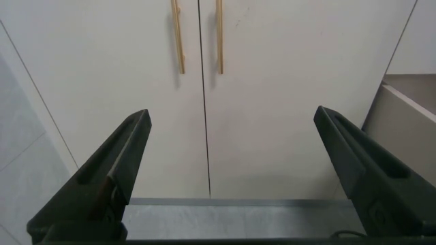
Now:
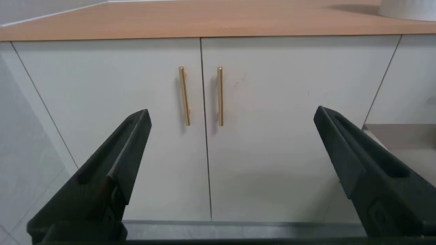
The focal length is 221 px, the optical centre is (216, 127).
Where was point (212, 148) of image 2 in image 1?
[210, 107]
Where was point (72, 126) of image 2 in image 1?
[52, 79]
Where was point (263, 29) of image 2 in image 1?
out of view
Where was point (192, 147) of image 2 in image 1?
[188, 105]
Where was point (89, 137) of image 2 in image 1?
[71, 92]
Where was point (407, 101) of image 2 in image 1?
out of view
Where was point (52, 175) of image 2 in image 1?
[29, 138]
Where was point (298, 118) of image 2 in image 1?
[309, 68]
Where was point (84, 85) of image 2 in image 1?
[63, 24]
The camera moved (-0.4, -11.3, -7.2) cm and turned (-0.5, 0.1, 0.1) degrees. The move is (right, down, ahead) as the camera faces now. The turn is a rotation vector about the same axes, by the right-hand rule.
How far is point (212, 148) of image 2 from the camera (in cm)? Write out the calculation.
Same point in image 1: (210, 107)
Lens distortion: small
Corrected for the turn = (210, 107) rotated by (0.5, -0.1, -0.1) degrees = (210, 105)
Parallax in y = 105 - 148 = -43 px
Pixels from centre = 105 - 127 = -22 px
Depth = (focal length · move down - pixels from centre · move ahead) / parallax = (221 · (-11.3) - (-22) · (-7.2)) / (-43) = (-2497.3 - 158.4) / (-43) = -2655.7 / (-43) = 61.8 cm
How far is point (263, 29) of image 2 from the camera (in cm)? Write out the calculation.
Same point in image 1: out of view, so can't triangulate
Estimated depth ≈ 42.7 cm
